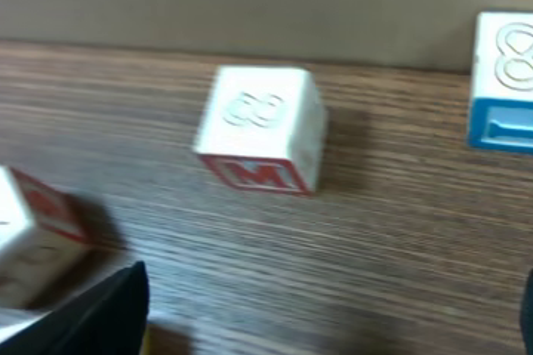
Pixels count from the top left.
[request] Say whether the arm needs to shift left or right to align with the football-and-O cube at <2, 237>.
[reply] left
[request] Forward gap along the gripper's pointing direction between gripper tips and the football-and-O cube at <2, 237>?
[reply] 3.9 centimeters
